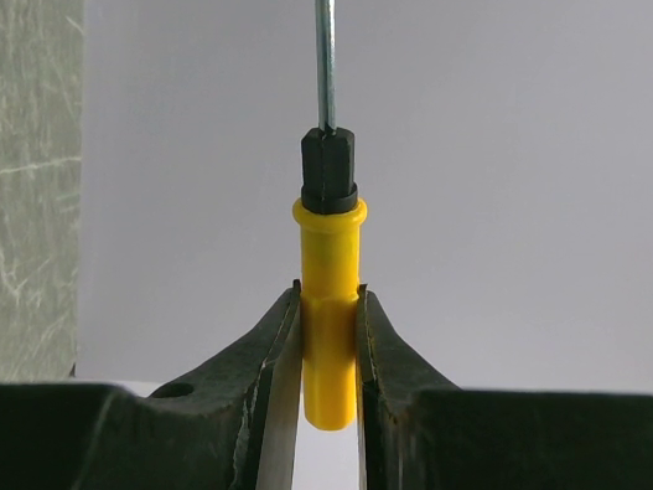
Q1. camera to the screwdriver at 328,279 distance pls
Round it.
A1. Roughly 13 centimetres.

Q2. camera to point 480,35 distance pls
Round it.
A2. Roughly 60 centimetres.

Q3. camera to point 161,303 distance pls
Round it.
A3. Roughly 75 centimetres.

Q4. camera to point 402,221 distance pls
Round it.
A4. Roughly 71 centimetres.

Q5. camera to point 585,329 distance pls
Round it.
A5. Roughly 83 centimetres.

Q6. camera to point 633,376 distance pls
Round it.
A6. Roughly 89 centimetres.

